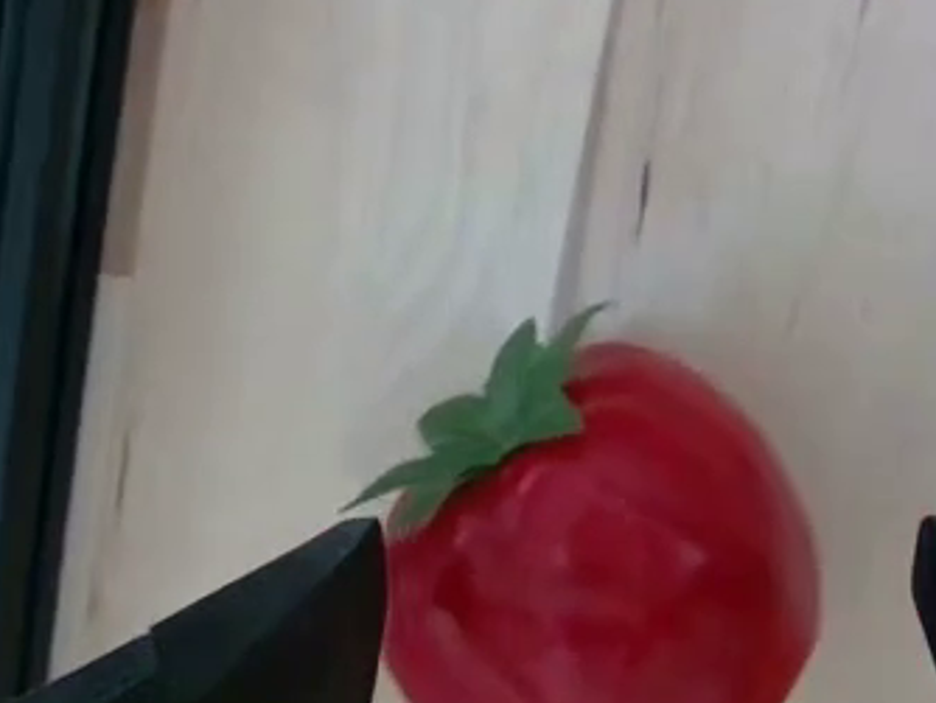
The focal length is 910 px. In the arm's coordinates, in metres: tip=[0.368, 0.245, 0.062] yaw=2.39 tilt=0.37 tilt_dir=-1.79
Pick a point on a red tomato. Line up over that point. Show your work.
Red tomato: pixel (603, 581)
Going straight down, the gripper lands at: (653, 559)
Error right in the picture ~ -0.006 m
Error up in the picture ~ -0.003 m
Picture right, in the arm's axes = (cos(yaw), sin(yaw)) = (cos(2.39), sin(2.39)) = (-0.731, 0.683)
Picture up, in the arm's axes = (-sin(yaw), cos(yaw)) = (-0.683, -0.731)
Move = error right * picture right + error up * picture up = -0.006 * (-0.731, 0.683) + (-0.003) * (-0.683, -0.731) = (0.006, -0.002) m
Goal = tip + move = (0.368, 0.245) + (0.006, -0.002) = (0.374, 0.243) m
Length of the move = sqrt(0.006**2 + (-0.002)**2) = 0.006 m
Already lined up (within 0.02 m)? 0.006 < 0.02, so yes
